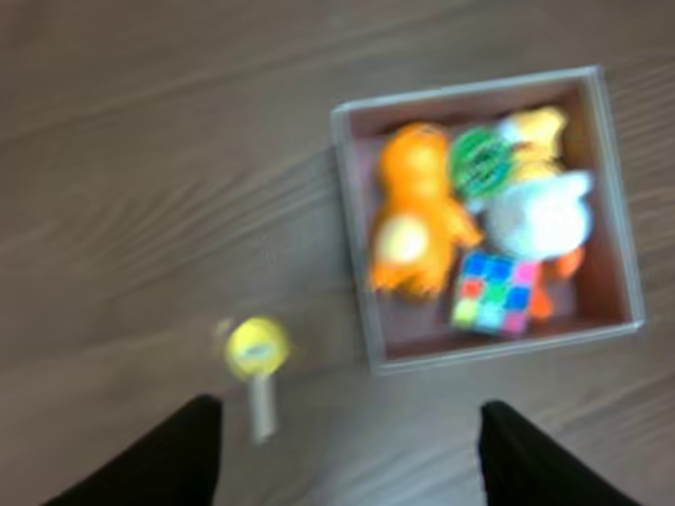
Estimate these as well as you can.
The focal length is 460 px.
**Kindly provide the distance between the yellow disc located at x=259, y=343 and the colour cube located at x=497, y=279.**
8.2 inches

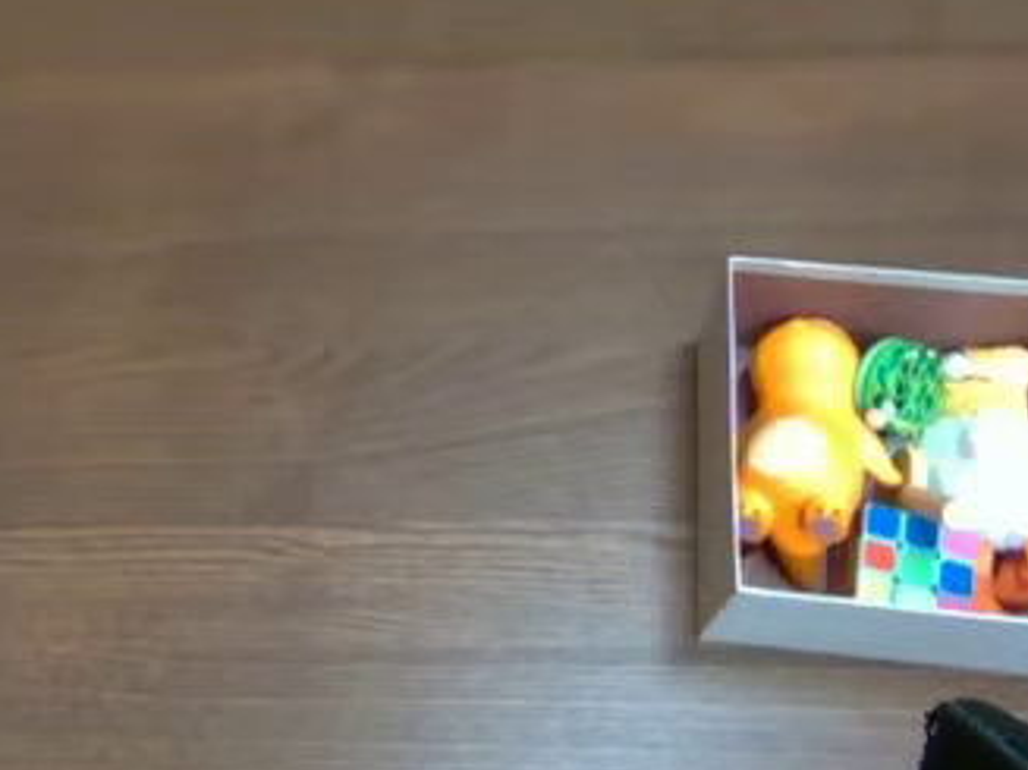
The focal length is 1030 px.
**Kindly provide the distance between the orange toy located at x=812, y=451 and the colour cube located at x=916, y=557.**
2.9 inches

